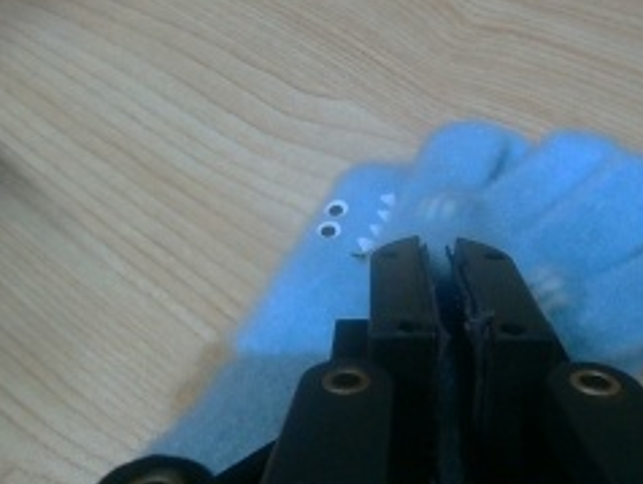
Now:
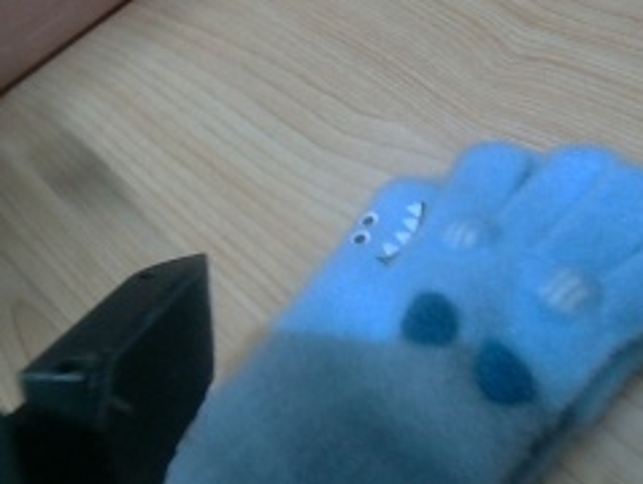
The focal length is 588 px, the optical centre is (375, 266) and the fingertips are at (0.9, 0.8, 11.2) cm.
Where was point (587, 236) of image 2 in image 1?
[581, 231]
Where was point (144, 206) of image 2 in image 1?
[52, 207]
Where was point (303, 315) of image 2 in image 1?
[269, 323]
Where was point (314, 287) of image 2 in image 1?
[279, 291]
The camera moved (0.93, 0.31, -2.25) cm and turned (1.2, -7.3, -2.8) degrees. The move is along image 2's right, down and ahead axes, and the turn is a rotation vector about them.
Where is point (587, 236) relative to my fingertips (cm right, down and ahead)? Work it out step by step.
Match in image 1: (581, 231)
Lens distortion: small
Without the rotation = (581, 231) rotated by (-1.2, 7.3, 2.8) degrees = (671, 254)
Shift in x = 671 − 587 = 84 px
Pixels from centre = 671 − 375 = 296 px
Depth = (focal length × move right − pixels from centre × move ahead) ÷ shift = (588 × 0.93 − 296 × (-2.25)) ÷ 84 = (546.84 − (-666)) ÷ 84 = 1212.84 ÷ 84 = 14.4 cm
Right of the camera = (x − centre x) × depth ÷ focal length = (587 − 375) × 14.4 ÷ 588 = 5.2 cm
Down from the camera = (y − centre y) × depth ÷ focal length = (236 − 266) × 14.4 ÷ 588 = -0.7 cm
From the fingertips = (right, down, depth) − fingertips = (5.2, -0.7, 14.4) − (0.9, 0.8, 11.2) = (4.3, -1.5, 3.2) cm
Between the fingers? no
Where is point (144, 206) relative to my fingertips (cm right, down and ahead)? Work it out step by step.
Match in image 1: (52, 207)
Lens distortion: small
Without the rotation = (52, 207) rotated by (-1.2, 7.3, 2.8) degrees = (147, 209)
Shift in x = 147 − 144 = 3 px, too small to triangulate
Depth by eye ≈ 20.5 cm
Right of the camera = (x − centre x) × depth ÷ focal length = (144 − 375) × 20.5 ÷ 588 = -8.1 cm
Down from the camera = (y − centre y) × depth ÷ focal length = (206 − 266) × 20.5 ÷ 588 = -2.1 cm
From the fingertips = (right, down, depth) − fingertips = (-8.1, -2.1, 20.5) − (0.9, 0.8, 11.2) = (-9.0, -2.9, 9.3) cm
Between the fingers? no
